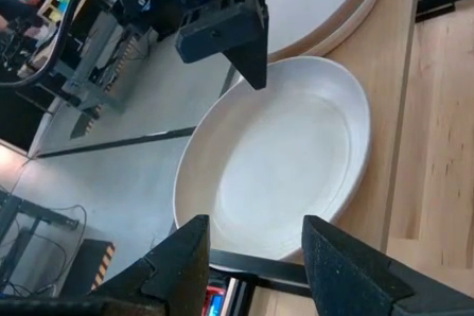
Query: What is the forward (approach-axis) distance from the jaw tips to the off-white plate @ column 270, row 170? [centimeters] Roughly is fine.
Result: 20 centimeters
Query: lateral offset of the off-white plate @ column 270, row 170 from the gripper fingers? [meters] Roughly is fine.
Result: right by 0.03 meters
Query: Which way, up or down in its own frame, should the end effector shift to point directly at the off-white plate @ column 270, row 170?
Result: down
